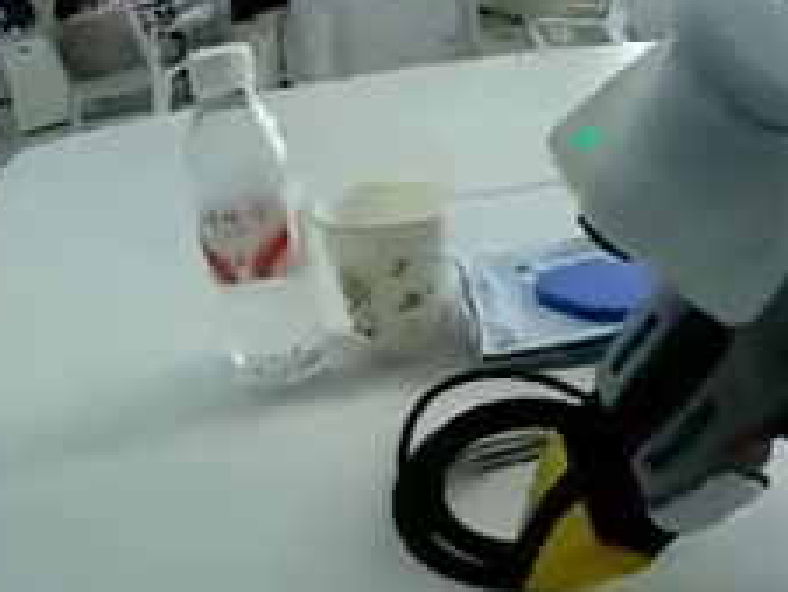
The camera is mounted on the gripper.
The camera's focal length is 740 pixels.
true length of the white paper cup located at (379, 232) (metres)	0.097
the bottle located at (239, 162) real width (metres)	0.046
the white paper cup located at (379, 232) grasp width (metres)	0.056
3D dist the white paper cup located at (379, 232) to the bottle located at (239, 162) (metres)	0.076
